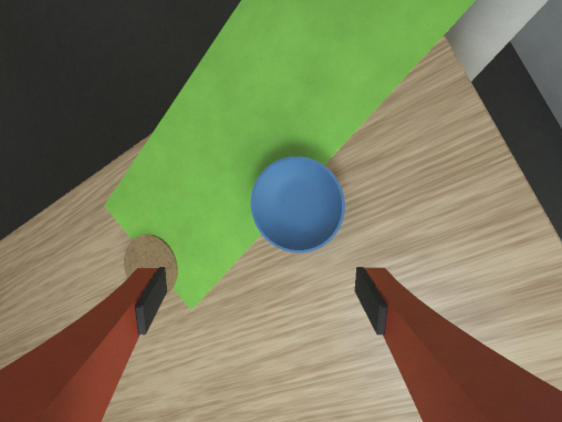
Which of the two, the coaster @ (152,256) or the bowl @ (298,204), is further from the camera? the coaster
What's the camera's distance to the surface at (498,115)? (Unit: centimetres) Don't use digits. ninety-one centimetres
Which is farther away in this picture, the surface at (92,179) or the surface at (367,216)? the surface at (92,179)
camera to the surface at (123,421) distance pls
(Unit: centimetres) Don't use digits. fifty centimetres
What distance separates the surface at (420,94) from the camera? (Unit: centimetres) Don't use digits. thirty-three centimetres
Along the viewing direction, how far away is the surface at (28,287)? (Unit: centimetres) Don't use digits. fifty-four centimetres
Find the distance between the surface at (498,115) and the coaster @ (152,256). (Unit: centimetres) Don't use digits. ninety-five centimetres
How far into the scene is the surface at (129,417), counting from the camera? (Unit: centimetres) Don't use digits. fifty centimetres
